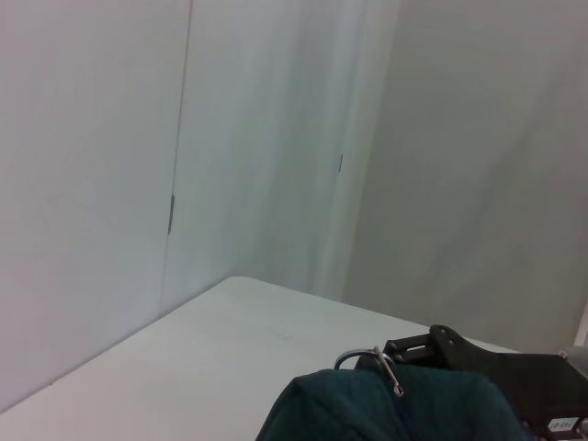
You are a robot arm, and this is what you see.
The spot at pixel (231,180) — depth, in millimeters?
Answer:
716
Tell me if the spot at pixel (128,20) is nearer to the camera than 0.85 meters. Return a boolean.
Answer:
True
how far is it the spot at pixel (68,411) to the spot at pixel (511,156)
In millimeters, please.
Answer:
1273
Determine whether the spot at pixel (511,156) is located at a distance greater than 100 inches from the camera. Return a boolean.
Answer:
False
